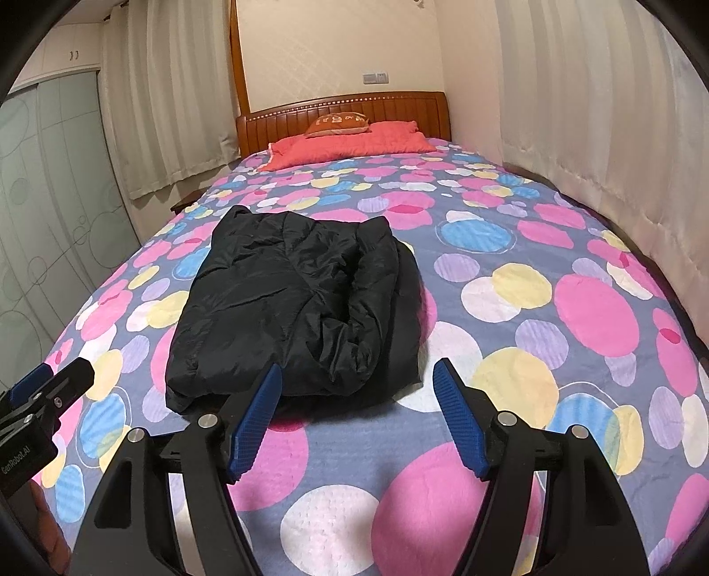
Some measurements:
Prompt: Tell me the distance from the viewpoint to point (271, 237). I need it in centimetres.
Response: 31.9 centimetres.

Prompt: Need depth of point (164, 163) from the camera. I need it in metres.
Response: Maybe 1.487 metres.

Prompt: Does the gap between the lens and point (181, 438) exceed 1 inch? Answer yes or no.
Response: yes

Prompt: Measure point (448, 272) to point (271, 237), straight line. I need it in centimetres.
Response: I get 26.1 centimetres.

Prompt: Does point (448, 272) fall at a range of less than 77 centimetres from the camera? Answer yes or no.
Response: yes

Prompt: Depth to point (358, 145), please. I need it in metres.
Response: 1.243 metres.

